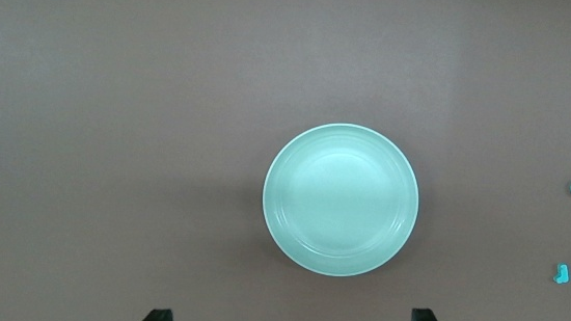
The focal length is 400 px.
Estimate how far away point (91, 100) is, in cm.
53.1
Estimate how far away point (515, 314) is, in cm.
55.0
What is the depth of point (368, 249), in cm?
53.3
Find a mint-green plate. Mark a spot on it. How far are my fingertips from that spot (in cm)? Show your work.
Where the fingertips would meet: at (293, 317), depth ~ 16.4 cm
Mint-green plate: at (340, 192), depth ~ 53.3 cm
Forward = object depth - fingertip depth = 53.3 - 16.4 = 36.9 cm
Right of the fingertips ~ 3.8 cm
Down from the fingertips ~ -2.6 cm
Total distance = sqrt(forward**2 + right**2 + down**2) = sqrt(36.9**2 + 3.8**2 + (-2.6)**2) = 37.2 cm
